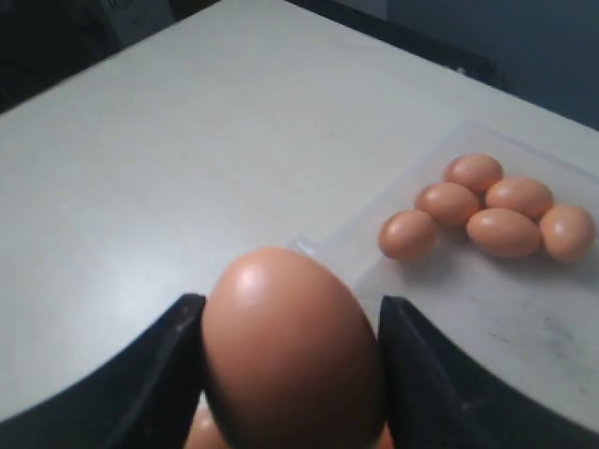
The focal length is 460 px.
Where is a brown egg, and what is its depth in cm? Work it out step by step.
Location: (294, 371)
Edges: (204, 348), (377, 348)
Span in pixels = 377 - 204 = 173 px
Real span ≈ 3.9 cm
Distance from the camera = focal length * real span / span in pixels = 460 * 3.9 / 173 = 10.4 cm
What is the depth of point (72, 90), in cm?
71.6
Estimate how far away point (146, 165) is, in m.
0.577
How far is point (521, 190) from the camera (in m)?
0.417
